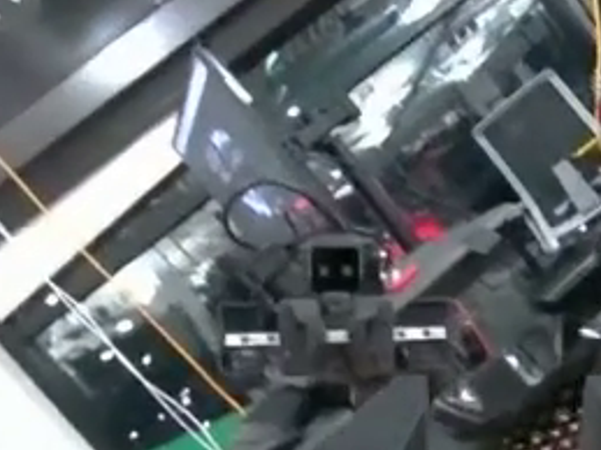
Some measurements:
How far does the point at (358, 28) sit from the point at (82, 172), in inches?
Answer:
60.6in
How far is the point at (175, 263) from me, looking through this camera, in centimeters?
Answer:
383.1cm
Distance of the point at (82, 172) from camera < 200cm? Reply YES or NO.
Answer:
NO
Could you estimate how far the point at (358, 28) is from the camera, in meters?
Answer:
3.954m
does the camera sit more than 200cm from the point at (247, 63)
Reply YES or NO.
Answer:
YES
